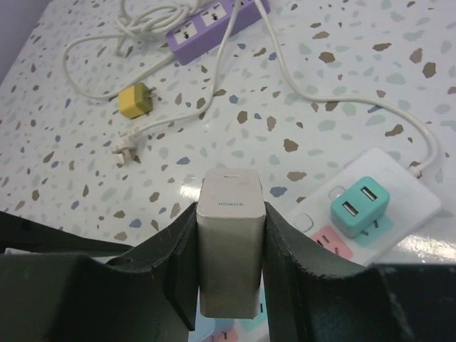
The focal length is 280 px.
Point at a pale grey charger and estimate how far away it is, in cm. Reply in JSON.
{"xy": [229, 246], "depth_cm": 11.5}
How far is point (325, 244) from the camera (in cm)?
25.0
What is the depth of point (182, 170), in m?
0.369
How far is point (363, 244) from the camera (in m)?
0.239
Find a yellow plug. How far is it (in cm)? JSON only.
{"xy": [135, 100], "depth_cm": 40.7}
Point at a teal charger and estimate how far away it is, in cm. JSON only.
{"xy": [360, 206], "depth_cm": 20.9}
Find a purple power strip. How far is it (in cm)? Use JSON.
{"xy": [214, 21], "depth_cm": 40.2}
